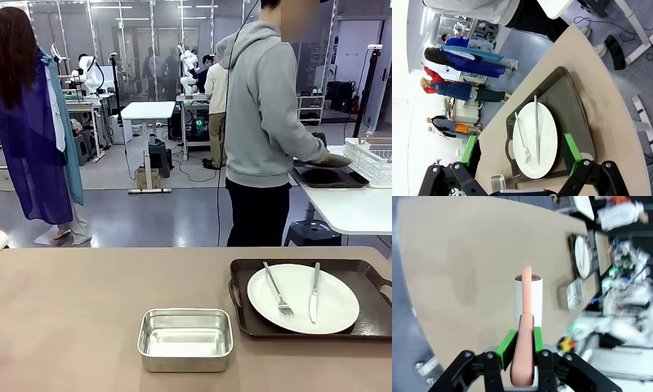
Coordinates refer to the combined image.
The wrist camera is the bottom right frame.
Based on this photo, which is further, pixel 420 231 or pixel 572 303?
pixel 572 303

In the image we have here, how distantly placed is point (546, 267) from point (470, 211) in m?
0.35

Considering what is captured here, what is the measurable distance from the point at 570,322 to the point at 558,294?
0.21 metres

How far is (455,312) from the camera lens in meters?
0.31

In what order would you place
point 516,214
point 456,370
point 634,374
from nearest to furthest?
point 456,370
point 516,214
point 634,374

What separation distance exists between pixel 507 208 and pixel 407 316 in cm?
97.1

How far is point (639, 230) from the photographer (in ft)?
10.97

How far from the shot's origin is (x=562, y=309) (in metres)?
0.66

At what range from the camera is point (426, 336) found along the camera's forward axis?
0.854ft

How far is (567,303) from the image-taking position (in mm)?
611

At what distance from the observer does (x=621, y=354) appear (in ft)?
7.59

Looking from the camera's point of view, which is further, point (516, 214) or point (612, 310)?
point (612, 310)

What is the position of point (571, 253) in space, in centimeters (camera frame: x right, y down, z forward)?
(26.7, -23.4, 75.3)

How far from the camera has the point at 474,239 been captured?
339mm

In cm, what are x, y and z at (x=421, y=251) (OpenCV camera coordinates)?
(-20.6, -9.2, 24.7)

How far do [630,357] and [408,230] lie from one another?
334.2 cm

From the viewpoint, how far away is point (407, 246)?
22.0 cm
